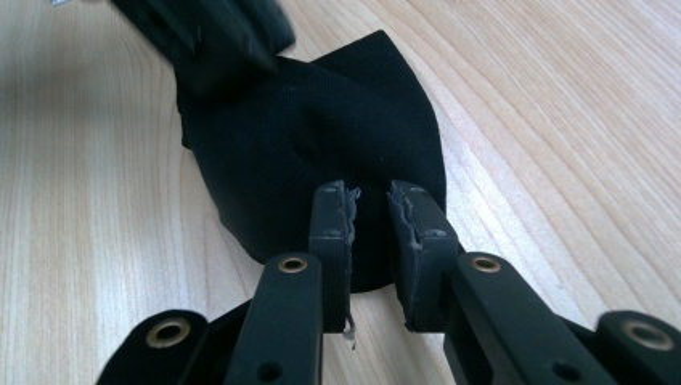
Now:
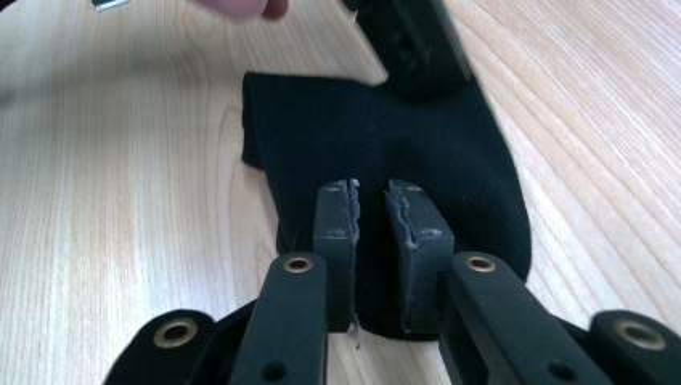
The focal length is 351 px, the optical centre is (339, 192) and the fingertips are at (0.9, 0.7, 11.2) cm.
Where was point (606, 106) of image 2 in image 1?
[532, 69]
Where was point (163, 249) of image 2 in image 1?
[117, 225]
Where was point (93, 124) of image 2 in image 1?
[51, 113]
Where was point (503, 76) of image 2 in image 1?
[439, 45]
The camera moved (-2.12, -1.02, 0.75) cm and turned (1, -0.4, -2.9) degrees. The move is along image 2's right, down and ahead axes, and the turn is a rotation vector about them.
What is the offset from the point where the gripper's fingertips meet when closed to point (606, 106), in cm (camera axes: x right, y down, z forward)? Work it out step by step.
Match in image 1: (532, 69)
Lens distortion: small
Corrected for the turn = (532, 69) rotated by (-1, 0.4, 2.9) degrees = (540, 85)
Shift in x = 540 - 606 = -66 px
Pixels from centre = 540 - 339 = 201 px
Depth = (focal length × move right - pixels from centre × move ahead) / shift = (351 × (-2.12) - 201 × 0.75) / (-66) = (-744.12 - 150.75) / (-66) = -894.87 / (-66) = 13.6 cm
Right of the camera ≈ 10.5 cm
Down from the camera ≈ -3.4 cm
Offset = (right, down, depth) - fingertips = (10.5, -3.4, 13.6) - (0.9, 0.7, 11.2) = (9.6, -4.1, 2.4) cm
Between the fingers? no
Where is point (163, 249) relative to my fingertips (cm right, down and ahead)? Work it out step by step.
Match in image 1: (117, 225)
Lens distortion: small
Corrected for the turn = (117, 225) rotated by (-1, 0.4, 2.9) degrees = (119, 220)
Shift in x = 119 - 163 = -44 px
Pixels from centre = 119 - 339 = -220 px
Depth = (focal length × move right - pixels from centre × move ahead) / shift = (351 × (-2.12) - (-220) × 0.75) / (-44) = (-744.12 - (-165)) / (-44) = -579.12 / (-44) = 13.2 cm
Right of the camera = (x - centre x) × depth / focal length = (163 - 339) × 13.2 / 351 = -6.6 cm
Down from the camera = (y - centre y) × depth / focal length = (249 - 192) × 13.2 / 351 = 2.1 cm
Offset = (right, down, depth) - fingertips = (-6.6, 2.1, 13.2) - (0.9, 0.7, 11.2) = (-7.5, 1.4, 2.0) cm
Between the fingers? no
